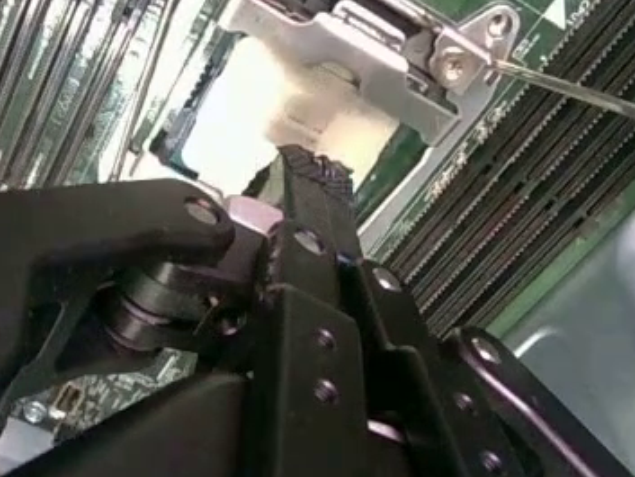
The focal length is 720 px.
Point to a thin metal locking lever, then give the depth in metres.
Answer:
(616, 103), 0.174 metres

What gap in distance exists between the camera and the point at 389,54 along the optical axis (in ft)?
0.508

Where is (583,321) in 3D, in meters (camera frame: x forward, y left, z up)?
(0.197, -0.070, -0.022)

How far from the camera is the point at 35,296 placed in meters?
0.081

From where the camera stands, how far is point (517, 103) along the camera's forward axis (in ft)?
0.580

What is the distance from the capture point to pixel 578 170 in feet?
0.610

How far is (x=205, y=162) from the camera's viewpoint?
0.176 m

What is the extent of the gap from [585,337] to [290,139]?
9.4cm

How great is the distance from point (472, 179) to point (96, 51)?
98 mm

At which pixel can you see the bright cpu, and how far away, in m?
(256, 103), 0.166 m

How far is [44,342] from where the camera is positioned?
9.2cm

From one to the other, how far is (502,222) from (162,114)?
0.309 feet

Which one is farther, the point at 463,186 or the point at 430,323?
the point at 430,323

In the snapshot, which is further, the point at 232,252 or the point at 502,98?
the point at 502,98

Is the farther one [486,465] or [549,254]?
[549,254]

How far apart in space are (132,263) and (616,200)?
14.1 cm

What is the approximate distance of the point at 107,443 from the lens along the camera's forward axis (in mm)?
68

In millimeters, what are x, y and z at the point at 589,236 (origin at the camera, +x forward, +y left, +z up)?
(199, -73, 1)

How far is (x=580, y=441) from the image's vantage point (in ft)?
0.360
